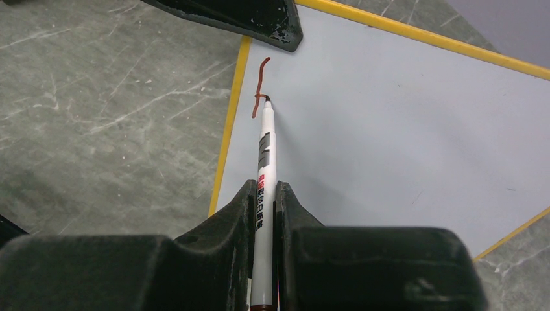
camera depth of the surface at (x=523, y=122)	0.227 meters
the surface at (x=109, y=216) depth from viewpoint	0.319 meters
farther from viewpoint the surface at (x=19, y=155) vs the surface at (x=348, y=68)	the surface at (x=19, y=155)
distance camera to the surface at (x=392, y=93)	0.204 meters
depth at the surface at (x=238, y=102)	0.203 meters
depth to the surface at (x=86, y=218)	0.313 meters
